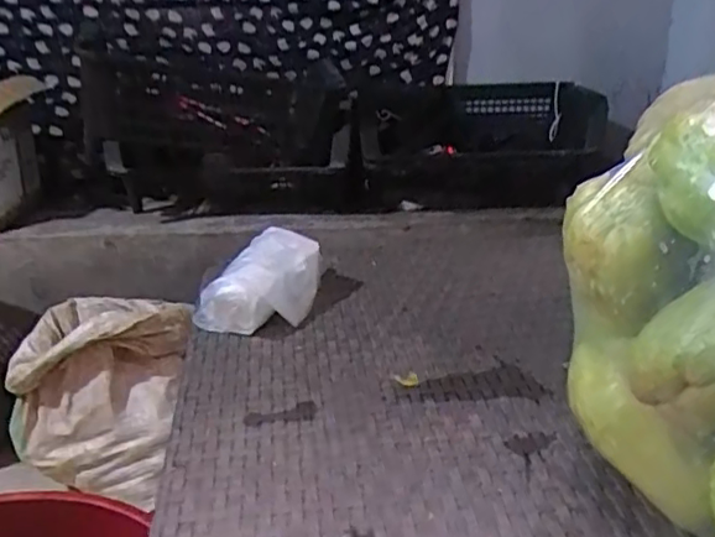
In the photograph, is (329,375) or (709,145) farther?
(329,375)

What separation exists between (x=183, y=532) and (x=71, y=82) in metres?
1.641

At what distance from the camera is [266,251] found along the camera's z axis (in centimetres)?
68.0

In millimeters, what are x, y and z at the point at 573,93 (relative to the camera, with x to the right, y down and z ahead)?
(514, -417, 1670)

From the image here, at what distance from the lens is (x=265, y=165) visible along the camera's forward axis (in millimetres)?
1541

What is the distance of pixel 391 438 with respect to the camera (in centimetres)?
51.1

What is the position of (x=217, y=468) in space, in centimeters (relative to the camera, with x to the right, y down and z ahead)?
(-9.8, 13.9, 48.7)

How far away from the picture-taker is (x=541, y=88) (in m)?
1.668

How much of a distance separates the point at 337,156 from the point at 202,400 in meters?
0.961

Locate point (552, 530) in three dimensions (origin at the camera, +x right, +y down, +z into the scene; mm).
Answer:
(119, 159, 427)

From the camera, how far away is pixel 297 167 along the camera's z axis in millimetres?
1523

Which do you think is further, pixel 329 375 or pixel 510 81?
pixel 510 81

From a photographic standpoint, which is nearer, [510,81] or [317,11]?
[317,11]

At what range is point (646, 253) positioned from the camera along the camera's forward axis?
1.238 ft

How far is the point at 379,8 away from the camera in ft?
5.054

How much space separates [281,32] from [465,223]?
22.09 inches

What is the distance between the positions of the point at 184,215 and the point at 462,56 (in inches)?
28.91

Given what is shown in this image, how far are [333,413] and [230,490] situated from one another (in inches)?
3.99

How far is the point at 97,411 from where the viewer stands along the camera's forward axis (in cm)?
127.8

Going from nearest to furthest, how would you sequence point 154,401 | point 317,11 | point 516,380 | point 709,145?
point 709,145 < point 516,380 < point 154,401 < point 317,11

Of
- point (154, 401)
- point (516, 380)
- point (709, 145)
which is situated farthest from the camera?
point (154, 401)

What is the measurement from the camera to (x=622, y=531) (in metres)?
0.427

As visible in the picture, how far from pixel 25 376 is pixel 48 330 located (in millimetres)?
198
